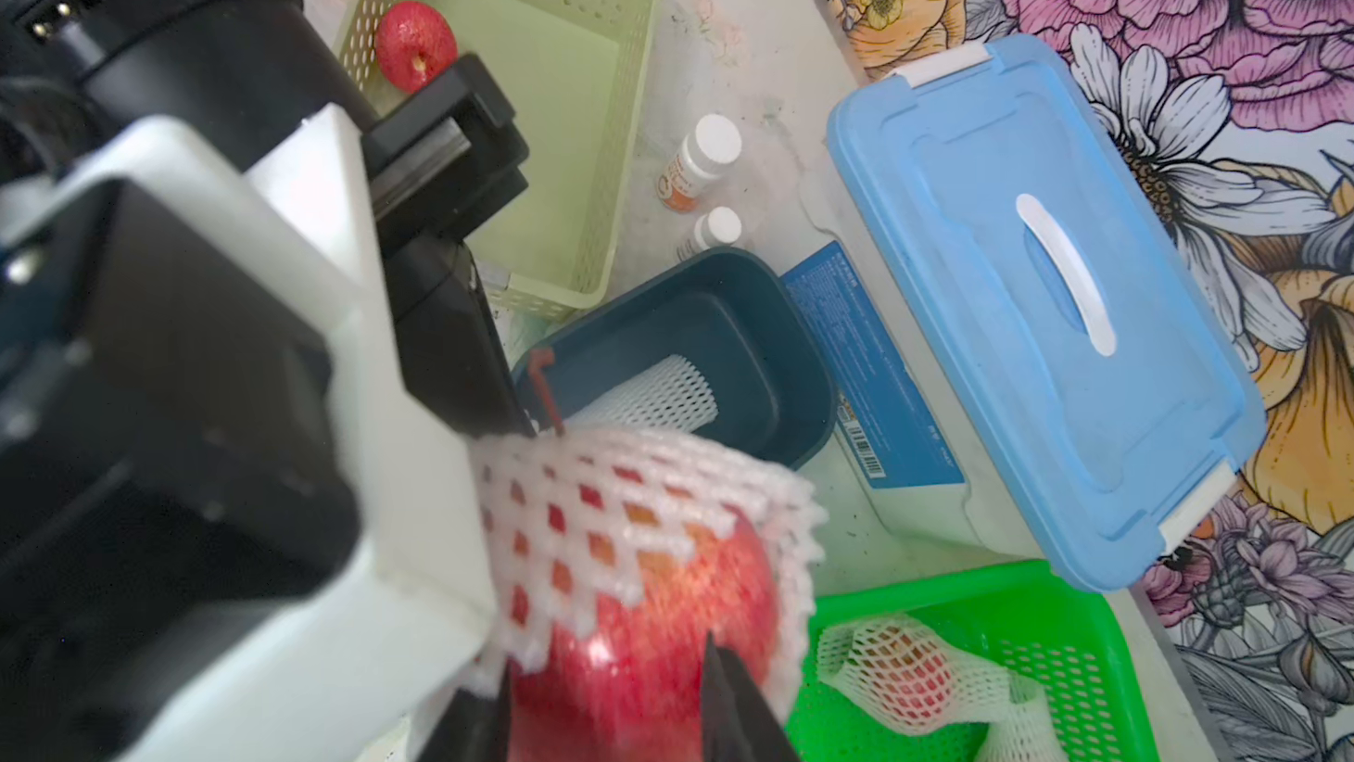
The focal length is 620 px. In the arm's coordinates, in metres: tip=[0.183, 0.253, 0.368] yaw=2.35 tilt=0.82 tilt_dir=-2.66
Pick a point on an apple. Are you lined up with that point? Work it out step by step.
Apple: at (647, 623)
Going straight down, the gripper lands at: (604, 671)
Gap right in the picture: about 0.006 m
Gap up in the picture: about 0.006 m
Picture right, in the arm's axes = (cos(yaw), sin(yaw)) = (cos(2.35), sin(2.35)) = (-0.703, 0.711)
Picture up, in the arm's axes = (-sin(yaw), cos(yaw)) = (-0.711, -0.703)
Move = gap right * picture right + gap up * picture up = 0.006 * (-0.703, 0.711) + 0.006 * (-0.711, -0.703) = (-0.008, 0.000) m
Target = tip + move = (0.183, 0.253) + (-0.008, 0.000) = (0.175, 0.253) m
Length of the move = sqrt((-0.008)^2 + 0.000^2) = 0.008 m
Lined up (within 0.02 m)? 0.008 < 0.02, so yes
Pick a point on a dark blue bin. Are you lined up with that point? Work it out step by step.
Dark blue bin: at (801, 335)
Going straight down, the gripper lands at: (604, 671)
Gap right in the picture: about 0.255 m
Gap up in the picture: about 0.161 m
Picture right, in the arm's axes = (cos(yaw), sin(yaw)) = (cos(2.35), sin(2.35)) = (-0.703, 0.711)
Picture up, in the arm's axes = (-sin(yaw), cos(yaw)) = (-0.711, -0.703)
Move = gap right * picture right + gap up * picture up = 0.255 * (-0.703, 0.711) + 0.161 * (-0.711, -0.703) = (-0.294, 0.068) m
Target = tip + move = (0.183, 0.253) + (-0.294, 0.068) = (-0.111, 0.321) m
Length of the move = sqrt((-0.294)^2 + 0.068^2) = 0.302 m
Lined up (within 0.02 m)? 0.302 >= 0.02, so no
